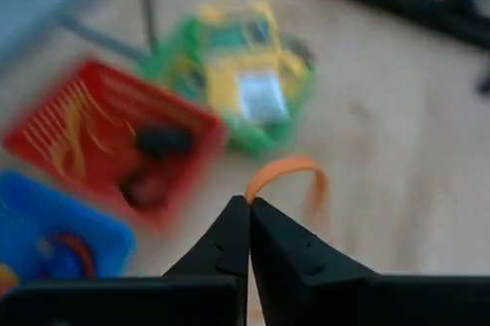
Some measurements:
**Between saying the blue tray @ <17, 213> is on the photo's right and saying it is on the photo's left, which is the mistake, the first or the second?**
the first

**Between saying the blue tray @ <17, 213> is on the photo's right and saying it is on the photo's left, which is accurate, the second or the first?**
the second

